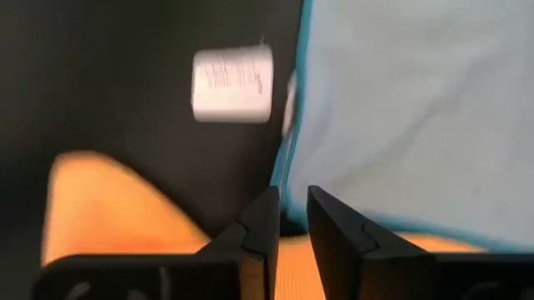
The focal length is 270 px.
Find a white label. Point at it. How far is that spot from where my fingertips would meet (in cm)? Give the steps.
Where the fingertips would meet: at (294, 200), depth ~ 11.0 cm
White label: at (232, 71), depth ~ 16.9 cm
Ahead = object depth - fingertip depth = 16.9 - 11.0 = 5.9 cm
Right of the fingertips ~ -3.3 cm
Down from the fingertips ~ -7.0 cm
Straight-line distance = sqrt(ahead**2 + right**2 + down**2) = sqrt(5.9**2 + (-3.3)**2 + (-7.0)**2) = 9.7 cm
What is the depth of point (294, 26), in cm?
17.1
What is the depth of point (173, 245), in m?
0.146
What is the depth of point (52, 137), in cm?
16.5
